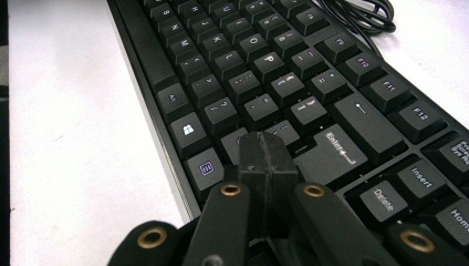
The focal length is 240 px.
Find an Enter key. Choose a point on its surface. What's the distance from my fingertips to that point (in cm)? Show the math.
Where the fingertips would meet: at (253, 151), depth ≈ 11.2 cm
Enter key: at (332, 152), depth ≈ 10.8 cm
Ahead = object depth - fingertip depth = 10.8 - 11.2 = -0.4 cm
Right of the fingertips ≈ 3.5 cm
Down from the fingertips ≈ 0.0 cm
Total distance = sqrt(ahead^2 + right^2 + down^2) = sqrt((-0.4)^2 + 3.5^2 + 0.0^2) = 3.5 cm
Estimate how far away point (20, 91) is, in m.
0.178
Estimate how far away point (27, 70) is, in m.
0.188
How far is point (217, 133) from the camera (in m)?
0.126
